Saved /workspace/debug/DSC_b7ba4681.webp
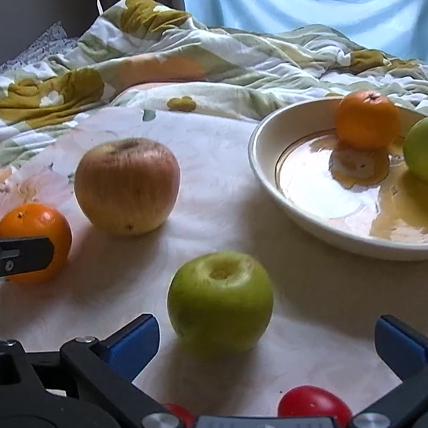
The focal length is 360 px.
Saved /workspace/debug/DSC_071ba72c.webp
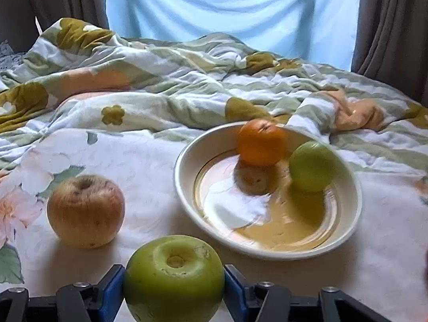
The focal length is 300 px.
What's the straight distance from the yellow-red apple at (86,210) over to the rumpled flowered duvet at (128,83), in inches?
29.6
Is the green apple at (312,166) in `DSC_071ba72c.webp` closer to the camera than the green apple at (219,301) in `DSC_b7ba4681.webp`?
no
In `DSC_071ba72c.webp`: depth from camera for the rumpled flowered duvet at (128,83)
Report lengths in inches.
34.8
